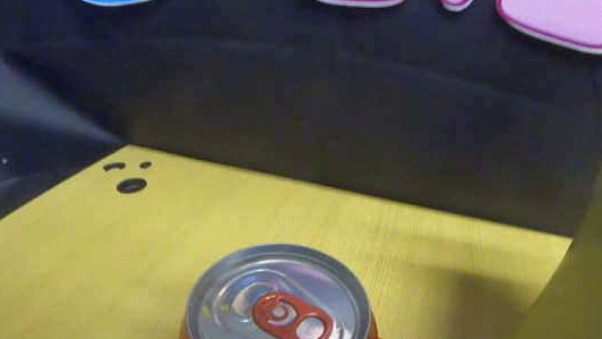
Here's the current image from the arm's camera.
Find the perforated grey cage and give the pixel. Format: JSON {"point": null}
